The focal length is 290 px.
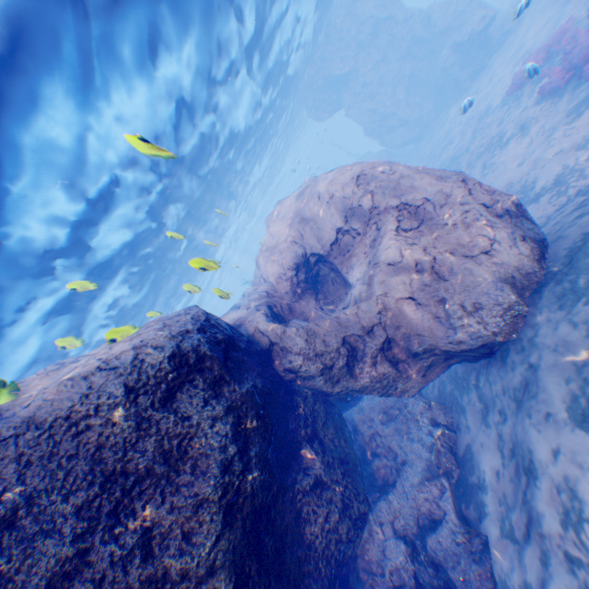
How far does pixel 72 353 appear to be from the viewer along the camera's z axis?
50.4 feet

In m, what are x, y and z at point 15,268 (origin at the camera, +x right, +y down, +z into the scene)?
(-8.60, -0.81, 9.06)

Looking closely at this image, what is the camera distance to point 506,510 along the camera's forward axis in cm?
463

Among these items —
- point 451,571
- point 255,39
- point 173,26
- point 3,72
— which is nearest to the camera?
point 451,571

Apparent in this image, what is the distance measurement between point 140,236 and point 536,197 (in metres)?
16.6

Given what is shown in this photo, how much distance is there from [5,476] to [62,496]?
1.78ft

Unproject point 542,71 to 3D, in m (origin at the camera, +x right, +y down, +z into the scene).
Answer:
(10.70, -9.63, 12.70)

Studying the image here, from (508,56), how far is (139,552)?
27567 millimetres

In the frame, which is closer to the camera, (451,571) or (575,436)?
(575,436)

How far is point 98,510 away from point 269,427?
2.27 meters

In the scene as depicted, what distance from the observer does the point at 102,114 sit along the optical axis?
8984 mm

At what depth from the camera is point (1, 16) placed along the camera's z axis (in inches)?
221

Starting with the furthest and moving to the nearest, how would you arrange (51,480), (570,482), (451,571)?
(451,571), (570,482), (51,480)

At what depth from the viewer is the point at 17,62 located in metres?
6.25

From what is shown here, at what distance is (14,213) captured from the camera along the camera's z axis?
804cm

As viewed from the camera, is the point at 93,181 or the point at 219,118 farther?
the point at 219,118

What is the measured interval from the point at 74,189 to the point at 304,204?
24.7 feet

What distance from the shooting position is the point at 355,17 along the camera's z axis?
2534cm

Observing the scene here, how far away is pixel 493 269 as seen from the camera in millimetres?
5465

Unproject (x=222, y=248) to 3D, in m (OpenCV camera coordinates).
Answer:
(-8.82, -5.68, 35.97)

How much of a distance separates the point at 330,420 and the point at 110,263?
42.5 feet

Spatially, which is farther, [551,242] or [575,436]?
[551,242]

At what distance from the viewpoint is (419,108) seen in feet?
88.1
